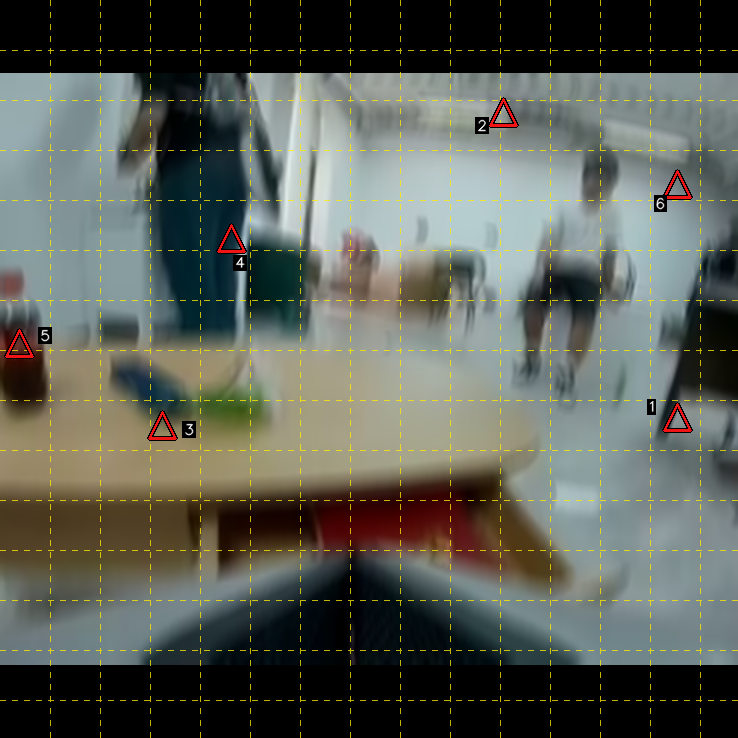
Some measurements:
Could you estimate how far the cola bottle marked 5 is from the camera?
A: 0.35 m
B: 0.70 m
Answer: A
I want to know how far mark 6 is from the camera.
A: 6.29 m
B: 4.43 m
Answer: B
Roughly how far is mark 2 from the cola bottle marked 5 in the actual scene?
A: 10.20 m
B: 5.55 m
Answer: B
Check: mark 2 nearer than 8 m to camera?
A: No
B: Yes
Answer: B
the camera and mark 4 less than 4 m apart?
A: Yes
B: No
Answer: A
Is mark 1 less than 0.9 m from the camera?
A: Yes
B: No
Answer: B
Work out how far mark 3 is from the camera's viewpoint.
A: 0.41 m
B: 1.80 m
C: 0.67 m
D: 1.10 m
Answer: A
